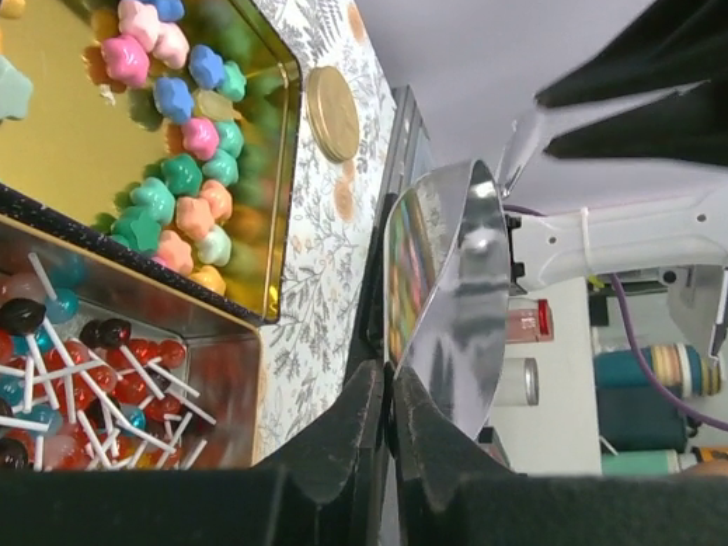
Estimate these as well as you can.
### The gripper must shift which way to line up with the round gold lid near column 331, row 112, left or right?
Left.

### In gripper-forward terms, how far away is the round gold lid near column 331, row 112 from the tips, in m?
Roughly 0.357 meters.

